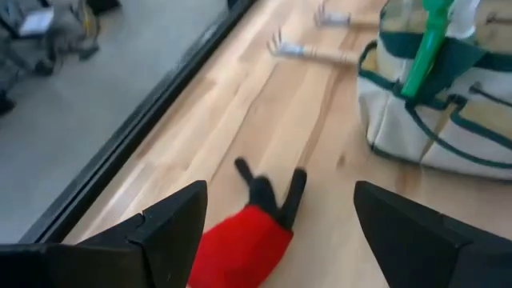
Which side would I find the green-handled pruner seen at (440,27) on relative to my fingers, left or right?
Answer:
Right, no doubt.
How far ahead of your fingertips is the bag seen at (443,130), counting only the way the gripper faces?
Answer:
11.3 centimeters along the approach axis.
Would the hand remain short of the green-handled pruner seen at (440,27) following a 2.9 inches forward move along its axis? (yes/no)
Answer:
yes
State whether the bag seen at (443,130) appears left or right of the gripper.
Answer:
Looks like right.
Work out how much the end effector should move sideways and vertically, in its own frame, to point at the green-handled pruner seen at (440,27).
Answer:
Move 11.4 centimeters to the right and 7.2 centimeters up.
